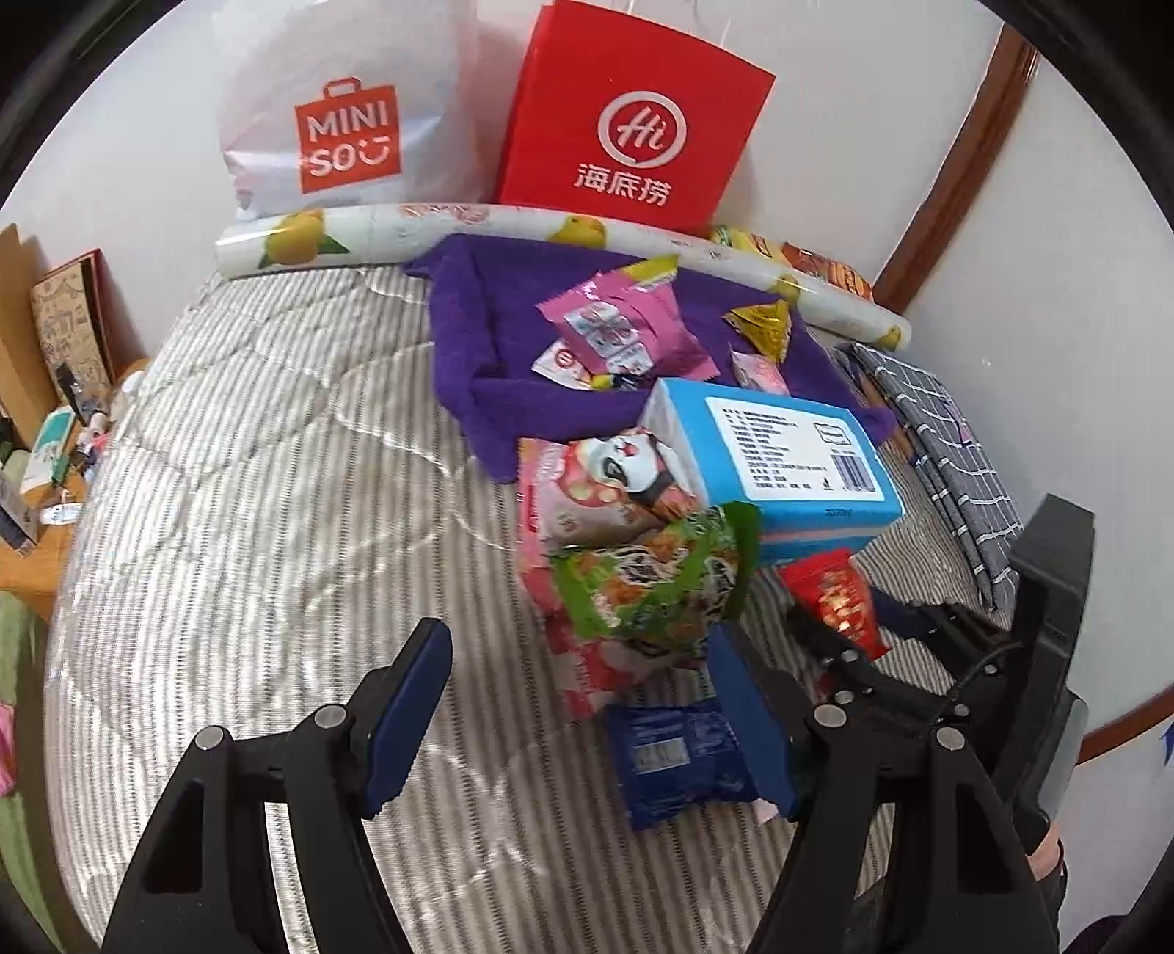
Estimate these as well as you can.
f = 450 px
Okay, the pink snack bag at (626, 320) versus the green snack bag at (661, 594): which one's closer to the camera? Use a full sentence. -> Looking at the pink snack bag at (626, 320) and the green snack bag at (661, 594), the camera sits closer to the green snack bag.
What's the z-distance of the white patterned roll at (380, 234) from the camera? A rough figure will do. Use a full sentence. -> The depth of the white patterned roll at (380, 234) is 12 inches.
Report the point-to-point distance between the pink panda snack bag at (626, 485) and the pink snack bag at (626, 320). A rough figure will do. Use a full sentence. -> The distance from the pink panda snack bag at (626, 485) to the pink snack bag at (626, 320) is 5 inches.
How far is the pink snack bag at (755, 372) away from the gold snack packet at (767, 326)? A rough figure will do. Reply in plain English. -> Straight-line distance, the pink snack bag at (755, 372) to the gold snack packet at (767, 326): 3 inches.
